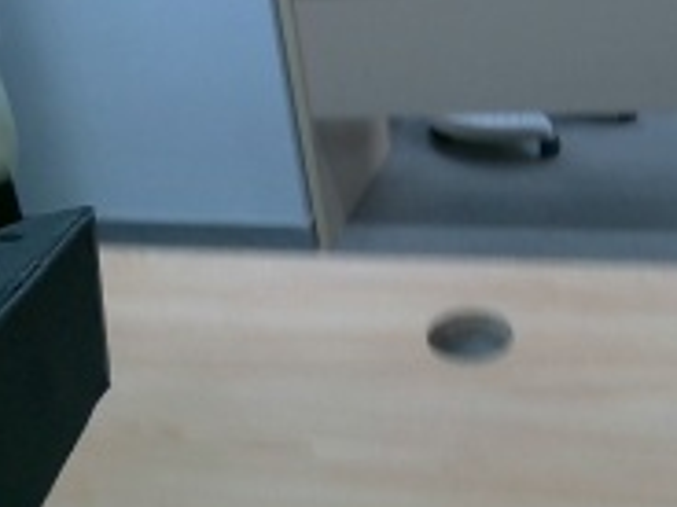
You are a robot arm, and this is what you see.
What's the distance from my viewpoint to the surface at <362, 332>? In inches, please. 18.9 in
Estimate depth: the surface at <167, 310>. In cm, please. 53.3 cm
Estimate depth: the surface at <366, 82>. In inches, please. 62.3 in
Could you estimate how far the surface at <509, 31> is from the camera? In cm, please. 143.5 cm
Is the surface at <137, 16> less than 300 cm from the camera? yep
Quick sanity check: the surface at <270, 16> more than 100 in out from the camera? nope
